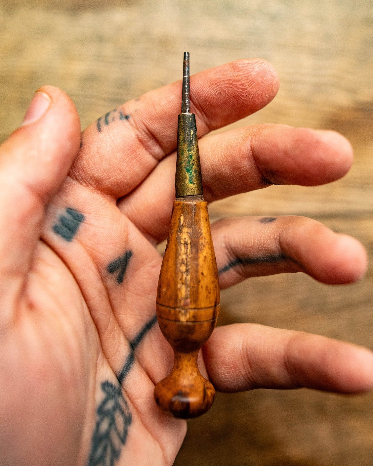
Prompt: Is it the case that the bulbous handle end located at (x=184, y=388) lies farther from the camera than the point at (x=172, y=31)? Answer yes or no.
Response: no

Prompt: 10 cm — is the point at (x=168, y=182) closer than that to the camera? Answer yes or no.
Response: no

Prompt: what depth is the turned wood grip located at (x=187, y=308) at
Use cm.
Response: The depth is 16.6 cm.

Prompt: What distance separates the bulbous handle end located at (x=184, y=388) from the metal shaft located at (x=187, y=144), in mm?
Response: Straight line: 78 mm.

